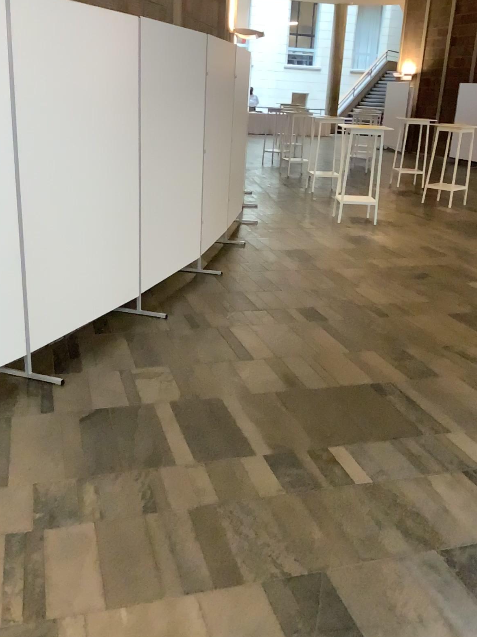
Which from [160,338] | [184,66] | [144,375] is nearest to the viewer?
[144,375]

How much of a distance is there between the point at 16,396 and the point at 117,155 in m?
1.62

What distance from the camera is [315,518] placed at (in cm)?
252

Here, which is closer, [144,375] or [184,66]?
[144,375]

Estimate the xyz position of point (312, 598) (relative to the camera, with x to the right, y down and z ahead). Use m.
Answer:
(0.24, 0.91, 2.11)

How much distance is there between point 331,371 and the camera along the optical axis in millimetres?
3862

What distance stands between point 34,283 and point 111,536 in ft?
5.23

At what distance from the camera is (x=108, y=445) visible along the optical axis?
296cm

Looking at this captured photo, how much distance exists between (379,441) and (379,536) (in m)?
0.73

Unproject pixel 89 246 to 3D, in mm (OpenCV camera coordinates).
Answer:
(-897, -433, 3931)

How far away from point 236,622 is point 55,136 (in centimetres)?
256

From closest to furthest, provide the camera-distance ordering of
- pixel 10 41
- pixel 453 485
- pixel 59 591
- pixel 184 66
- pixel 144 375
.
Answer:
1. pixel 59 591
2. pixel 453 485
3. pixel 10 41
4. pixel 144 375
5. pixel 184 66

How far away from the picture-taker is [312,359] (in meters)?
4.02

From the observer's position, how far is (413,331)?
456 cm

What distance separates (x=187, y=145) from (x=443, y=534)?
3517 mm

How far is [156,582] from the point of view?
84.8 inches

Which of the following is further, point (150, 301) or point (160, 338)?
point (150, 301)

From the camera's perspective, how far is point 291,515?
2527 millimetres

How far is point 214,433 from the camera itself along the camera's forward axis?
122 inches

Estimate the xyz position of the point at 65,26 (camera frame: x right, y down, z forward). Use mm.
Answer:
(-895, -1507, 3375)

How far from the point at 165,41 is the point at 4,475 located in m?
3.12

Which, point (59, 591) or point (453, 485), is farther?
point (453, 485)

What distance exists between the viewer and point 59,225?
357 centimetres
